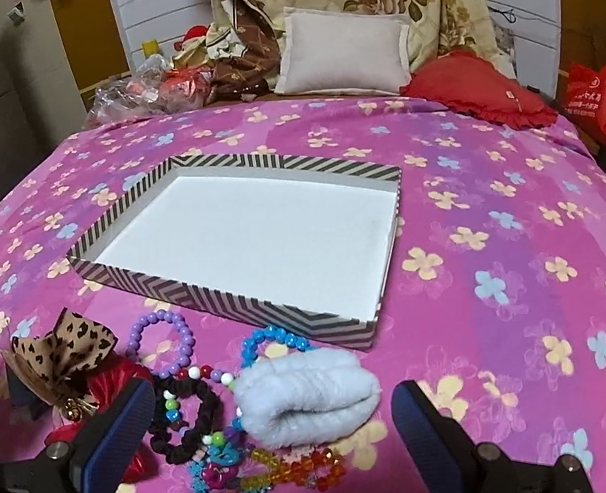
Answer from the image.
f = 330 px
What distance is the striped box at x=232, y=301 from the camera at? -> 23 cm
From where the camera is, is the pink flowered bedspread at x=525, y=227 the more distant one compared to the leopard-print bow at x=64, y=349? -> yep
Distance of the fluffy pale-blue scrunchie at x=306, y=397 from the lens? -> 15 cm
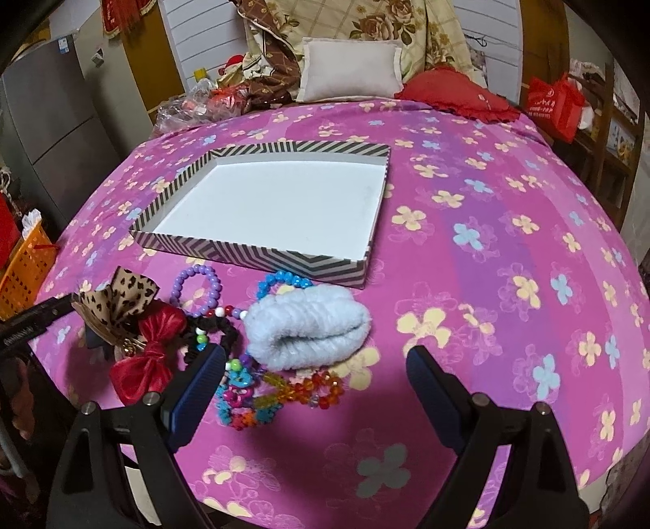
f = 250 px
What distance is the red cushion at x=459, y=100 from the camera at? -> 48 cm
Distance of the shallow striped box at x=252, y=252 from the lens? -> 22 cm
